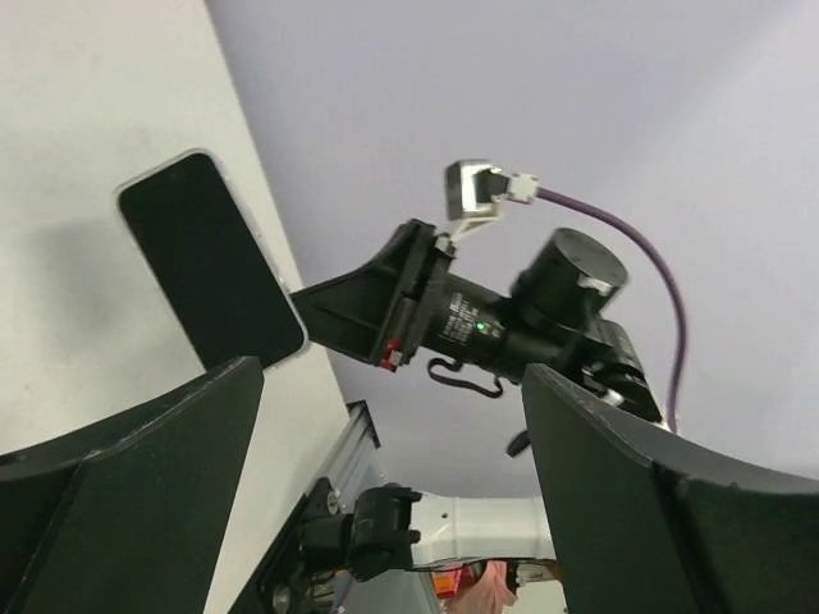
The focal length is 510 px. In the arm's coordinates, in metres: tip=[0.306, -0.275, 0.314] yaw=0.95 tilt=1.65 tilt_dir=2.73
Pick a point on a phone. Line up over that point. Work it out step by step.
Phone: at (234, 310)
Going straight down, the gripper lands: left of the picture
Error right in the picture ≈ 0.043 m
Error up in the picture ≈ 0.141 m
Picture right, in the arm's axes = (cos(yaw), sin(yaw)) = (cos(0.95), sin(0.95)) = (0.582, 0.813)
Picture up, in the arm's axes = (-sin(yaw), cos(yaw)) = (-0.813, 0.582)
Move = error right × picture right + error up × picture up = 0.043 × (0.582, 0.813) + 0.141 × (-0.813, 0.582) = (-0.090, 0.117) m
New position = tip + move = (0.306, -0.275) + (-0.090, 0.117) = (0.216, -0.158) m
Distance to move = √((-0.090)² + 0.117²) = 0.148 m
Lined up before the move (within 0.02 m)? 0.148 ≥ 0.02, so no
